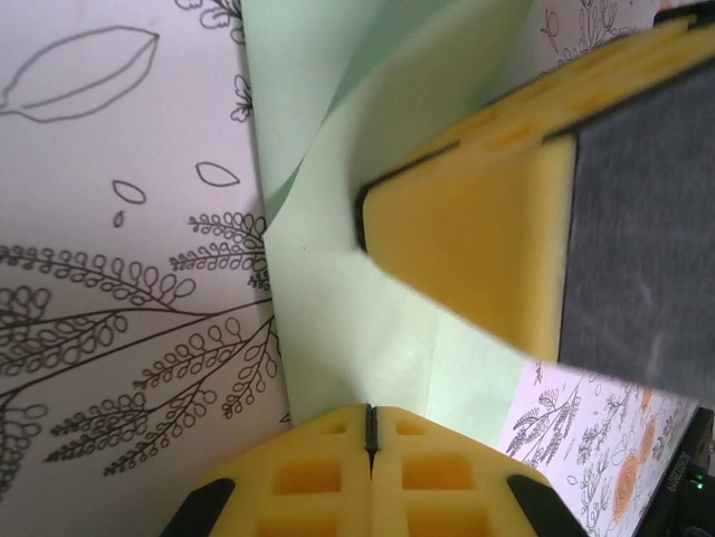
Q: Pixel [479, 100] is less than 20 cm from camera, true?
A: Yes
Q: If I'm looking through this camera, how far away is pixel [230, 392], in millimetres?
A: Its depth is about 74 mm.
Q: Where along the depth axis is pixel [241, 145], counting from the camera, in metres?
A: Approximately 0.070 m.
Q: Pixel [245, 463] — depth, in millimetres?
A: Roughly 69 mm.
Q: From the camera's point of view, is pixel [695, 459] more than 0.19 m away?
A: Yes
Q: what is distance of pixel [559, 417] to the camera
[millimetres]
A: Roughly 172 mm.
